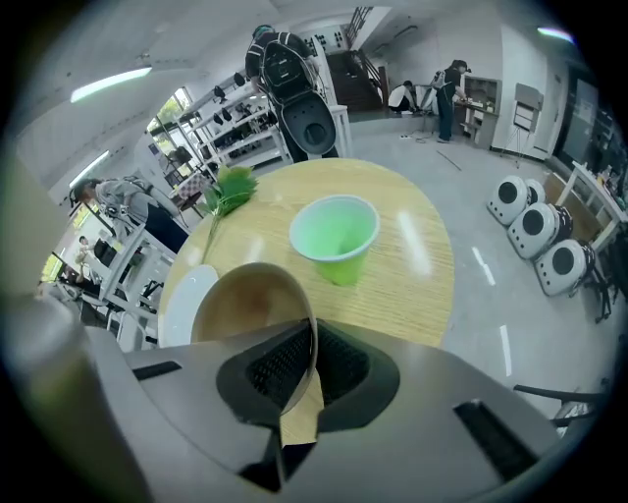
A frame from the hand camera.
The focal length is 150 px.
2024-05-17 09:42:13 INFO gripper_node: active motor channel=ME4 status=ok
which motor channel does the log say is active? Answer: ME4
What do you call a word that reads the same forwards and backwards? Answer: A palindrome
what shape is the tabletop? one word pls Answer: Round
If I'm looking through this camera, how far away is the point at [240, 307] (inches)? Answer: 5.5
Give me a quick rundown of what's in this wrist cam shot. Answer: The gripper is holding a brownish cup over a round wooden table, with a green cup, a leafy green item and a white plate on it. Behind the table is a bright room with several people, shelving and white furniture. Three white units with dark round fronts sit on the floor to the right.
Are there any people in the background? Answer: Yes, there are several people in the room behind the table.
